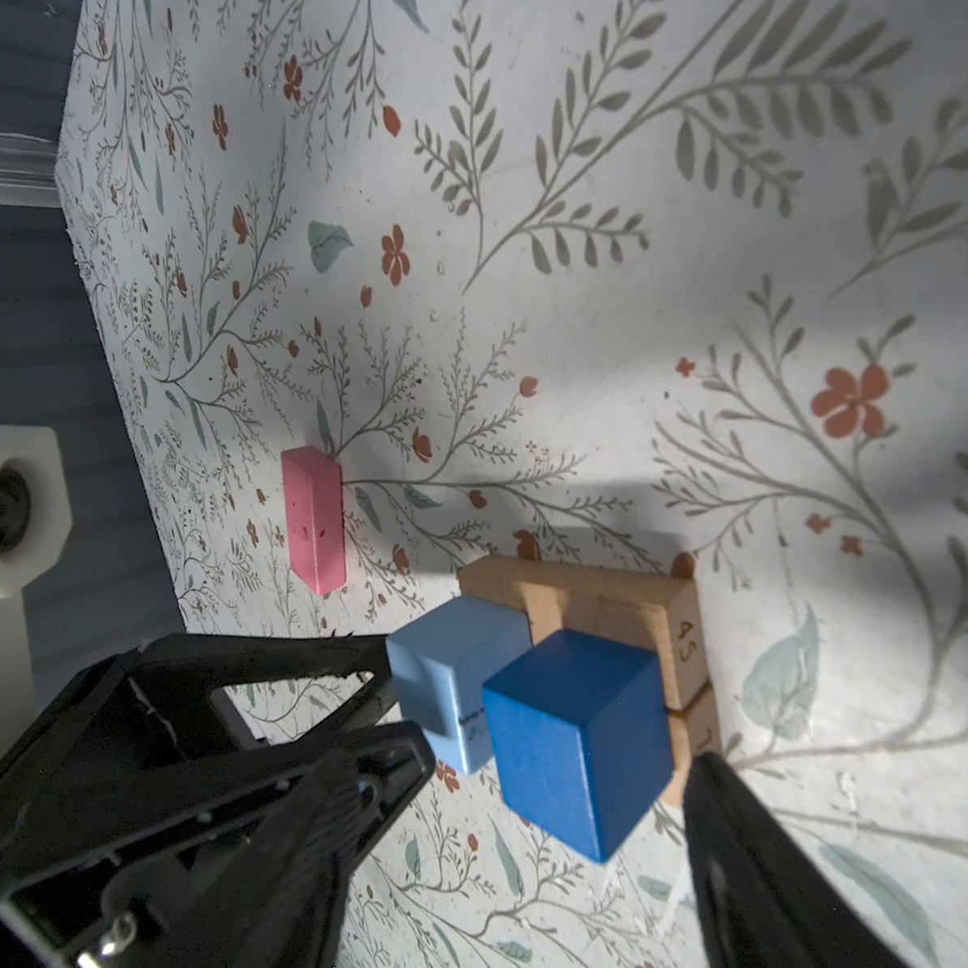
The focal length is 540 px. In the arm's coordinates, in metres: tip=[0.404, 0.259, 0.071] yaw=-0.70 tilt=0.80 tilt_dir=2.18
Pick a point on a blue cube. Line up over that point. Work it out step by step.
Blue cube: at (574, 703)
Spot straight below the gripper: (588, 720)
Offset right in the image ~ -0.004 m
Offset up in the image ~ 0.002 m
Image right, in the arm's axes = (cos(yaw), sin(yaw)) = (cos(-0.70), sin(-0.70)) = (0.765, -0.644)
Image up, in the arm's axes = (-sin(yaw), cos(yaw)) = (0.644, 0.765)
Move = offset right * image right + offset up * image up = -0.004 * (0.765, -0.644) + 0.002 * (0.644, 0.765) = (-0.002, 0.004) m
Goal = tip + move = (0.404, 0.259) + (-0.002, 0.004) = (0.402, 0.263) m
Distance to move = sqrt((-0.002)**2 + 0.004**2) = 0.004 m
Lined up to begin with (within 0.02 m)? 0.004 < 0.02, so yes
